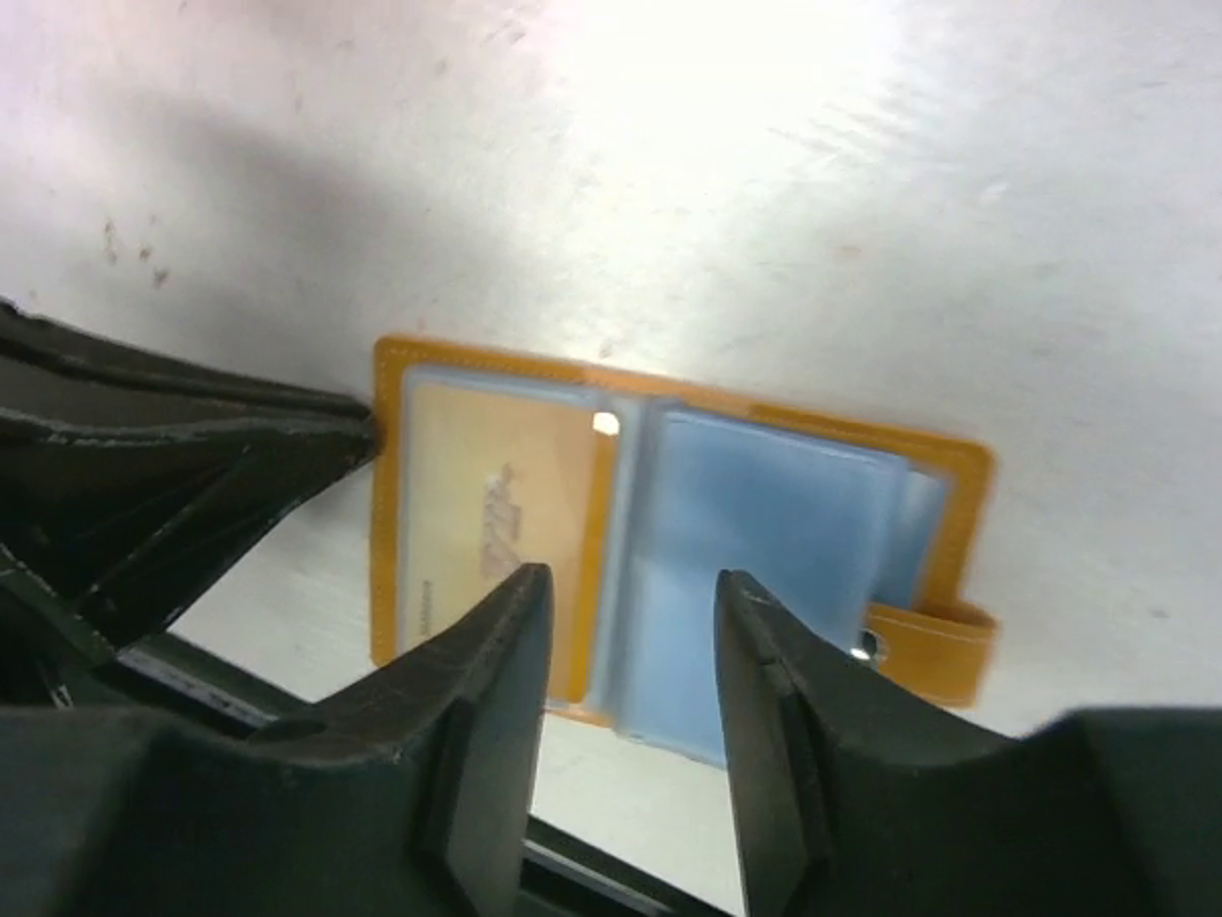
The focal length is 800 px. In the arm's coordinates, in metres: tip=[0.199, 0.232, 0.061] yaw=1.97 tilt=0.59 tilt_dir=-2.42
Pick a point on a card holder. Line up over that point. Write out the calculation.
Card holder: pixel (635, 482)
Spot straight below the gripper: (681, 492)
Offset right in the picture ≈ -0.013 m
Offset up in the picture ≈ 0.001 m
Picture right, in the arm's axes = (cos(yaw), sin(yaw)) = (cos(1.97), sin(1.97)) = (-0.389, 0.921)
Picture up, in the arm's axes = (-sin(yaw), cos(yaw)) = (-0.921, -0.389)
Move = offset right × picture right + offset up × picture up = -0.013 × (-0.389, 0.921) + 0.001 × (-0.921, -0.389) = (0.004, -0.012) m
Goal = tip + move = (0.199, 0.232) + (0.004, -0.012) = (0.203, 0.220) m
Distance to move = √(0.004² + (-0.012)²) = 0.013 m
Lined up before the move (within 0.02 m)? 0.013 < 0.02, so yes
